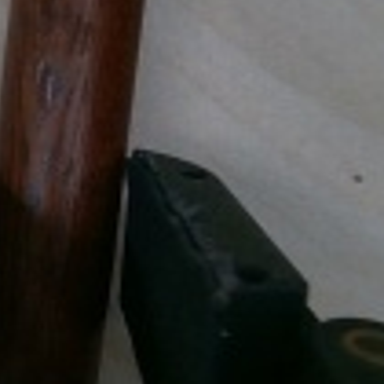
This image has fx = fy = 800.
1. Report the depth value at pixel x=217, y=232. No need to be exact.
Pixel x=217, y=232 sits about 8 centimeters away.
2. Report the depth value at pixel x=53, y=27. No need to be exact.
Pixel x=53, y=27 sits about 9 centimeters away.
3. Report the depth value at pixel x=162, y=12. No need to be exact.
Pixel x=162, y=12 sits about 12 centimeters away.
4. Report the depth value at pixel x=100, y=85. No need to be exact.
Pixel x=100, y=85 sits about 9 centimeters away.
